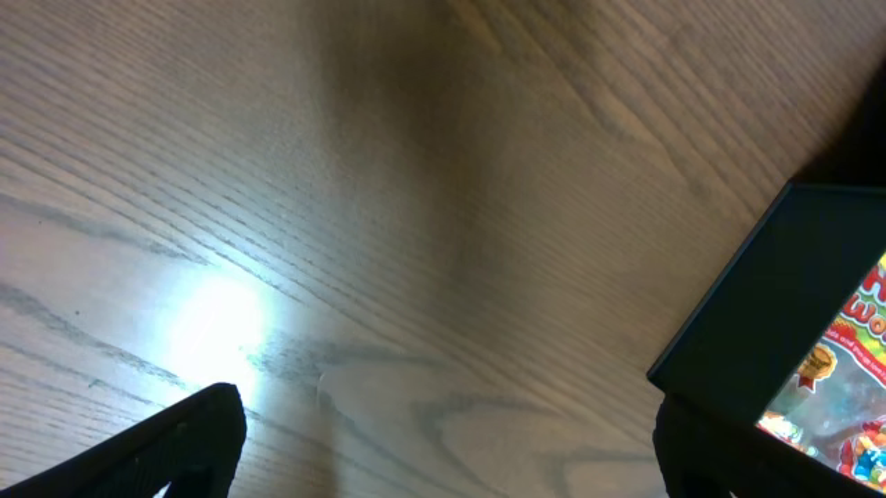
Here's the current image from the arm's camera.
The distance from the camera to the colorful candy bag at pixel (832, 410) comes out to 318 millimeters.
